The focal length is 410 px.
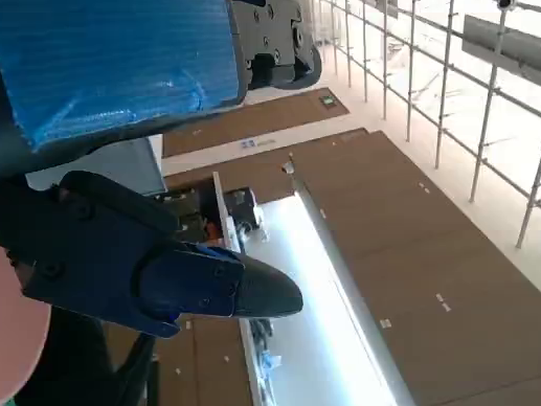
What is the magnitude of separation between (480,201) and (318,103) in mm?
2068

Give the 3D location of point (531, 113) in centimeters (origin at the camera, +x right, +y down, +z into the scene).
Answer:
(164.3, -56.6, 263.9)

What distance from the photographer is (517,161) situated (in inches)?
109.82

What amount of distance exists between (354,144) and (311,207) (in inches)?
34.00

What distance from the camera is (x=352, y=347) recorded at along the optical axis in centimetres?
223.2

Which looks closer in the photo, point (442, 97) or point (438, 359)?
point (438, 359)

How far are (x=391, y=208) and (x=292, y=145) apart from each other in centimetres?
125.1

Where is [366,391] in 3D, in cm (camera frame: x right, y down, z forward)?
(47.3, 93.0, 204.2)

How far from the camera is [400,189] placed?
2961 millimetres

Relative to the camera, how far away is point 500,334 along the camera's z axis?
6.531 feet

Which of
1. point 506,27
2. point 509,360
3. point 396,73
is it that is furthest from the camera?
point 396,73

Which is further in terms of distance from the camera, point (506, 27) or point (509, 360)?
point (506, 27)

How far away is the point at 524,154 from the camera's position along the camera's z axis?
2.732m

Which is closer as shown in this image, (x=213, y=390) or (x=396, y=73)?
(x=213, y=390)

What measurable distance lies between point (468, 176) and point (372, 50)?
5.665ft

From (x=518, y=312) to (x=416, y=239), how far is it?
672 mm

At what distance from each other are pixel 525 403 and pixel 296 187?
6.416ft

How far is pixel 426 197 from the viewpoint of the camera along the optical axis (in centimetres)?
286.0

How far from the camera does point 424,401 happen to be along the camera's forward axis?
179.9 centimetres

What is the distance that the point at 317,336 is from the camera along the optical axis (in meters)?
2.320

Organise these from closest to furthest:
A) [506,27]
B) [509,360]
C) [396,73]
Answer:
1. [509,360]
2. [506,27]
3. [396,73]

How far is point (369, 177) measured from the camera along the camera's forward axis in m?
3.135

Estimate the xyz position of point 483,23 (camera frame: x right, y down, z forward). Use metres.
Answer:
(1.346, -1.135, 2.621)
